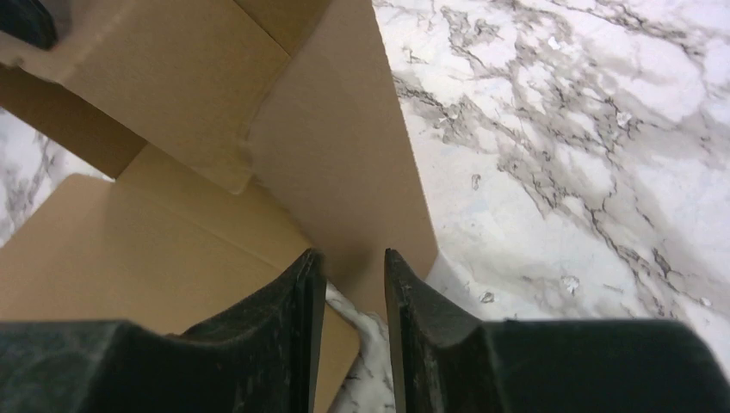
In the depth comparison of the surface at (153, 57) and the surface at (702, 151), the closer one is the surface at (153, 57).
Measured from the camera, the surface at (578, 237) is 21.6 centimeters away.
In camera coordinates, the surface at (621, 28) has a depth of 27.8 centimeters.
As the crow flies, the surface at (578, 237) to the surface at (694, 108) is 11.6 centimeters.
